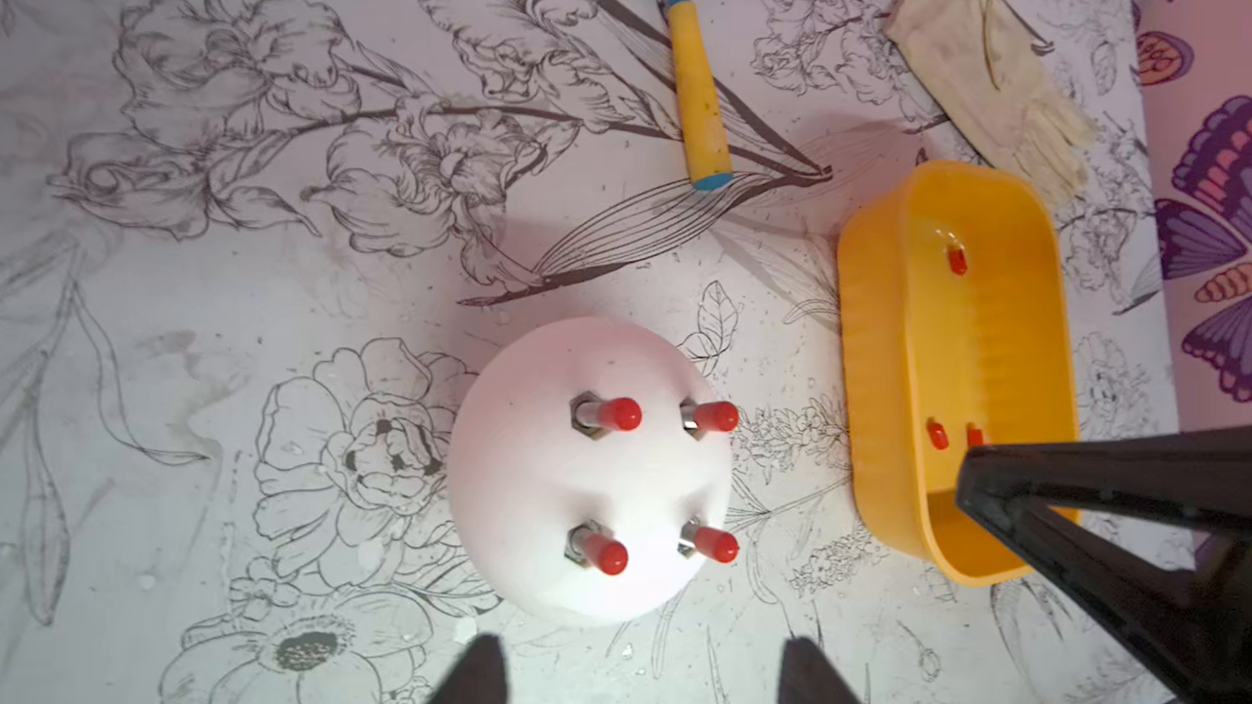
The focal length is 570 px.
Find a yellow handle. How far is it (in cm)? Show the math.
Pixel: (693, 77)
Endpoints: (682, 1), (713, 189)
Size in pixels = √((713 - 682)² + (189 - 1)²) = 191 px
Physical size ≈ 10.7 cm
Depth = focal length × physical size / size in pixels = 570 × 10.7 / 191 = 31.9 cm
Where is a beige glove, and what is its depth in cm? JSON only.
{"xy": [958, 31], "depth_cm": 47.8}
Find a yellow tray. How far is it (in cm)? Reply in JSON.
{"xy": [953, 341], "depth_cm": 44.2}
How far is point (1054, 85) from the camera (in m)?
0.527
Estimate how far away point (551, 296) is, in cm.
30.6
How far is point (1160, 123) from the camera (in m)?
0.654
